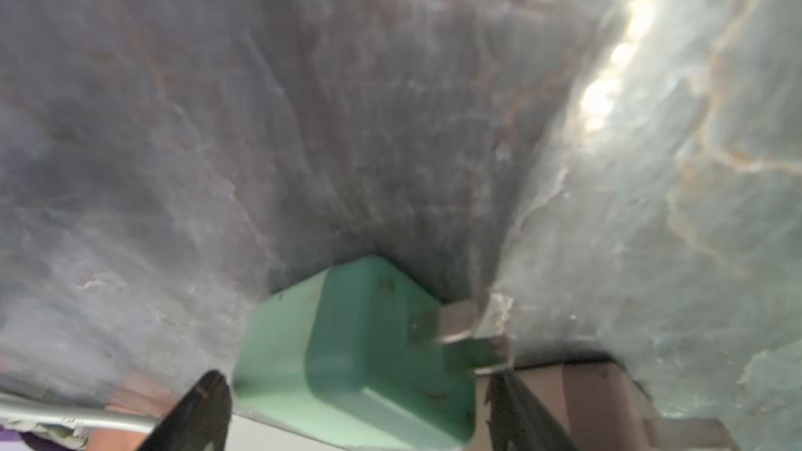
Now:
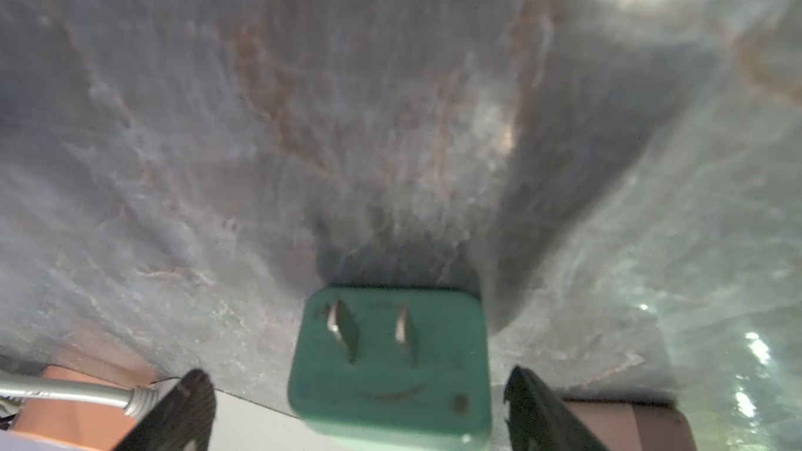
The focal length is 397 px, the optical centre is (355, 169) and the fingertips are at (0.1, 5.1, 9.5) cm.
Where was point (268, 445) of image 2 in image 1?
out of view
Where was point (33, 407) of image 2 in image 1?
[94, 439]
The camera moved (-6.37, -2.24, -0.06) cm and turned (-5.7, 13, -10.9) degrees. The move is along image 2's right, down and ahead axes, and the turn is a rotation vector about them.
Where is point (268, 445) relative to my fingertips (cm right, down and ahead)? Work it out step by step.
In image 1: out of view, so can't triangulate
Depth by eye ≈ 20.9 cm
Right of the camera ≈ -4.6 cm
Down from the camera ≈ 13.6 cm
Offset = (right, down, depth) − fingertips = (-4.6, 13.6, 20.9) − (0.1, 5.1, 9.5) = (-4.7, 8.5, 11.4) cm
If I closed now, would that point be between the fingertips? no
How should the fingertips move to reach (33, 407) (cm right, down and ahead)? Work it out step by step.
In image 1: (94, 439)
Lens distortion: small
Without the rotation = (94, 439) rotated by (5.7, -13, 10.9) degrees = (-92, 365)
Shift in x = -92 − 33 = -125 px
Pixels from centre = -92 − 355 = -447 px
Depth = (focal length × move right − pixels from centre × move ahead) / shift = (397 × (-6.37) − (-447) × (-0.06)) / (-125) = (-2528.89 − 26.82) / (-125) = -2555.71 / (-125) = 20.4 cm
Right of the camera ≈ -16.6 cm
Down from the camera ≈ 11.4 cm
Offset = (right, down, depth) − fingertips = (-16.6, 11.4, 20.4) − (0.1, 5.1, 9.5) = (-16.7, 6.3, 10.9) cm
If I closed now, would that point be between the fingertips? no
